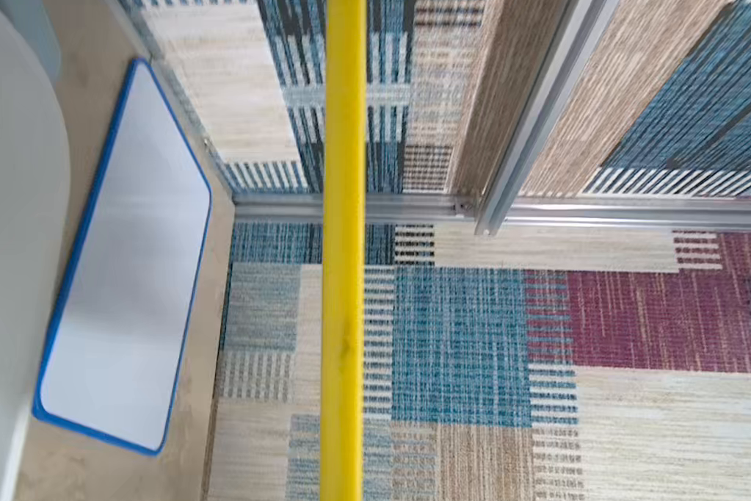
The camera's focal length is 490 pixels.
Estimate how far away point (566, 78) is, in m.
0.421
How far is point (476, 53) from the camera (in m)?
0.488
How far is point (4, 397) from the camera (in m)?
0.208
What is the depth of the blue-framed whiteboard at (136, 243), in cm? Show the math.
True size ~ 29.2 cm
Opposite edges: (96, 437), (167, 100)
Size in the image = sqrt((167 - 96)**2 + (437 - 100)**2) = 344 px
Distance from the camera = focal length * true size / size in the image = 490 * 29.2 / 344 = 41.6 cm
